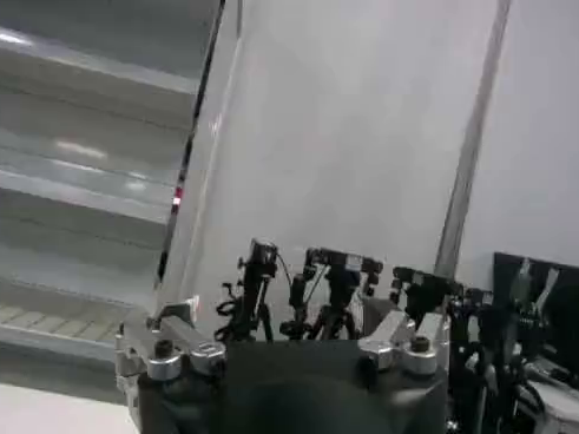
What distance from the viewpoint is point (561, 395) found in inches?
50.05

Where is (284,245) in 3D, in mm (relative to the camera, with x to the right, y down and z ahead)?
(-22, 117, 1574)

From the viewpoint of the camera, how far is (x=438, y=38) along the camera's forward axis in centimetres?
170.3

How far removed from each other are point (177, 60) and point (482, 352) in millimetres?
1380

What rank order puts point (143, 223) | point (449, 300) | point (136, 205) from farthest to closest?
point (143, 223) → point (449, 300) → point (136, 205)

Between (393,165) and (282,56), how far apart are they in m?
0.64

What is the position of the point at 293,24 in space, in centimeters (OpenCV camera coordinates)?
(1.2, -78.4, 160.3)

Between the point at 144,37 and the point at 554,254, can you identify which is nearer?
the point at 144,37

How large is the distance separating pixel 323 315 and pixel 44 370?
0.93 m

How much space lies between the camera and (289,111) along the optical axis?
159.2 cm

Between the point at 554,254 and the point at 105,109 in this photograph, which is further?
the point at 554,254

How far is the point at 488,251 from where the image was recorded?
176.6 cm

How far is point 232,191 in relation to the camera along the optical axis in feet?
5.01

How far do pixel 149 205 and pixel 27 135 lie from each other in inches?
26.50

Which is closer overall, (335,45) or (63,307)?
(63,307)

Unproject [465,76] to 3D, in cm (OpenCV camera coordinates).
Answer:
(75.4, -60.5, 172.2)

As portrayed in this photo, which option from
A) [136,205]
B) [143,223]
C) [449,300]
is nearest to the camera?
[136,205]

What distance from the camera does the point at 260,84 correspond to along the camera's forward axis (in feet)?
5.15

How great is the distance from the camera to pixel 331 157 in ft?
5.34

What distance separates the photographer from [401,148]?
1.69 meters

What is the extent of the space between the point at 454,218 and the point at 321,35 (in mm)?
960

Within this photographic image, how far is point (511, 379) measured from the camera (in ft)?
3.75

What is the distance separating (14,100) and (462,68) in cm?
175.1
